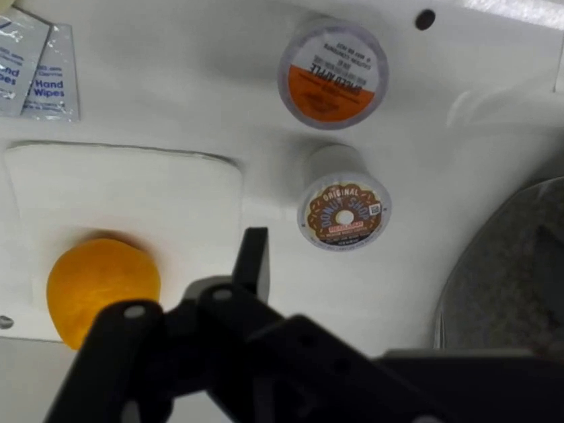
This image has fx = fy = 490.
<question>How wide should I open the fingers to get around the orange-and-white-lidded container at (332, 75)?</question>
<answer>~50 millimetres</answer>
